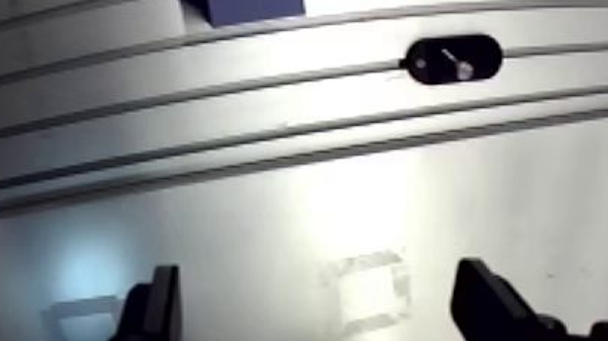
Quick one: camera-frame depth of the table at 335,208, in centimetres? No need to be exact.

56cm

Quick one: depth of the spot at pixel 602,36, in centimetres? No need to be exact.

57cm

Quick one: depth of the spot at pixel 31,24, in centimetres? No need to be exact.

46cm

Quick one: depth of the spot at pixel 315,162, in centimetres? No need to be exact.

54cm

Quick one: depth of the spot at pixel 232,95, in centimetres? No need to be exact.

52cm

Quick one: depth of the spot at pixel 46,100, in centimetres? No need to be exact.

48cm

